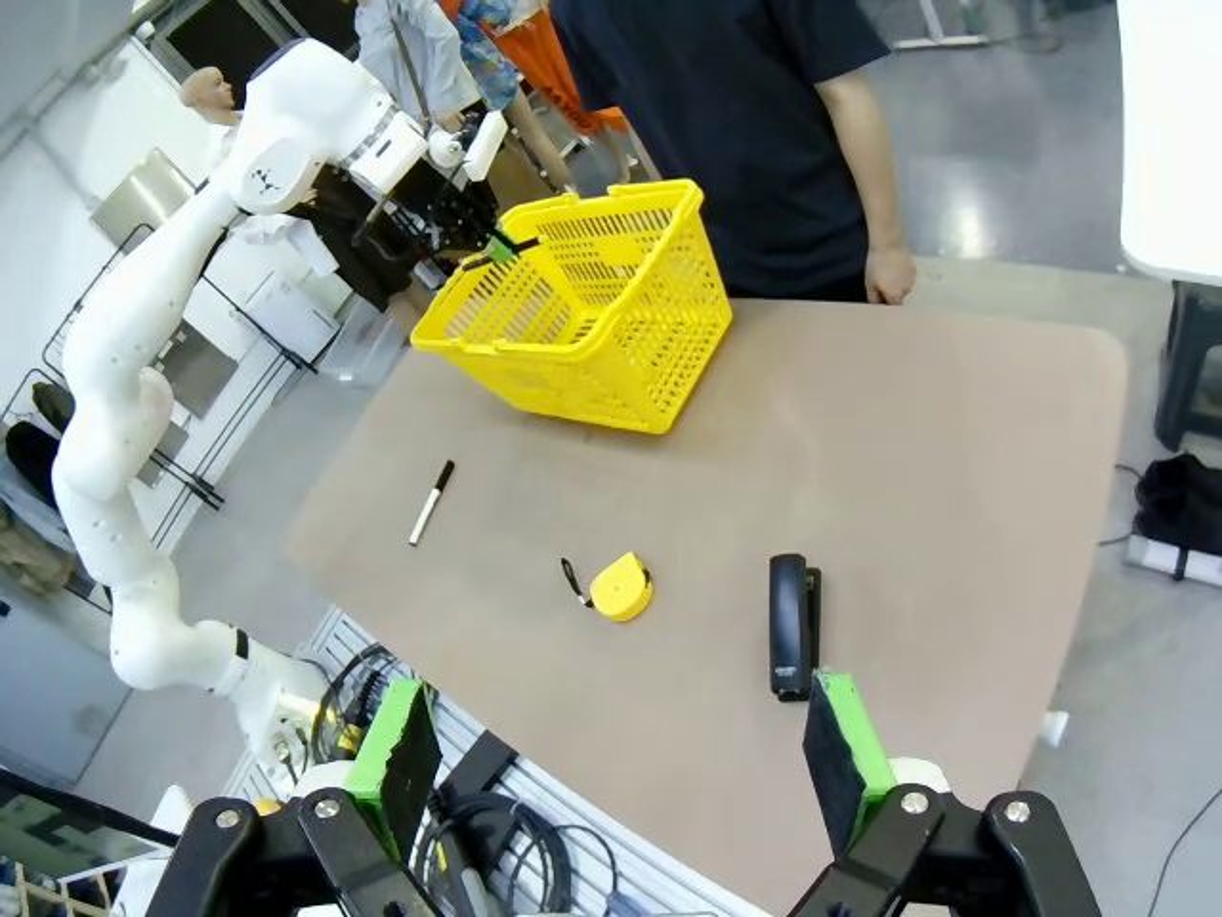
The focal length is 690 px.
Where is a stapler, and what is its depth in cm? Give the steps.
Location: (795, 583)
Endpoints: (795, 554), (795, 700)
Span in the image = 700 - 554 = 146 px
Physical span: about 11.8 cm
Depth = focal length * physical span / span in the image = 690 * 11.8 / 146 = 55.8 cm
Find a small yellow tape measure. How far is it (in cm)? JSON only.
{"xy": [621, 591], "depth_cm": 66.8}
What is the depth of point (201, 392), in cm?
395.0
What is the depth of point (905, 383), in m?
0.65
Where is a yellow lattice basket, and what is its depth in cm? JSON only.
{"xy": [600, 325], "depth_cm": 63.4}
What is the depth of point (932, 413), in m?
0.61
